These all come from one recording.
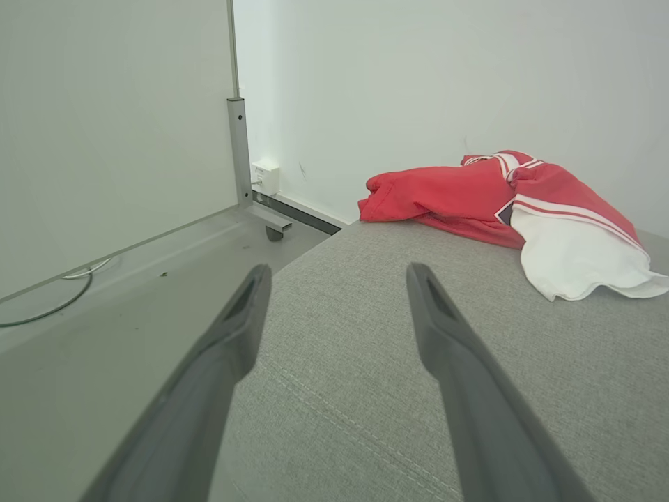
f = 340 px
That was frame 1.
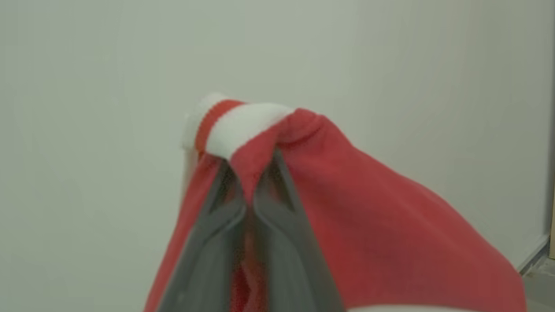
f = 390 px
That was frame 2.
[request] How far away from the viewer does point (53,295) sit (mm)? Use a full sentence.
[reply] In camera coordinates, point (53,295) has a depth of 368 mm.
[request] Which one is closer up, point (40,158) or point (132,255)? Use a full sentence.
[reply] Comparing how far point (40,158) and point (132,255) are from the camera, the nearer is point (40,158).
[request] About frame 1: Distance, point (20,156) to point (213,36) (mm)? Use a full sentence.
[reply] Taking depth into account, point (20,156) and point (213,36) are 484 mm apart.
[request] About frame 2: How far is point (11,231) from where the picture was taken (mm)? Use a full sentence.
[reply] The z-distance from the camera to point (11,231) is 340 mm.
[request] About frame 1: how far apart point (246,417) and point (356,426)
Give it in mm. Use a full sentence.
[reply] In the real scene, point (246,417) and point (356,426) are separated by 80 mm, point to point.
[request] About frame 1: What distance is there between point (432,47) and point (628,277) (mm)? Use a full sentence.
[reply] The estimated distance from point (628,277) to point (432,47) is 601 mm.
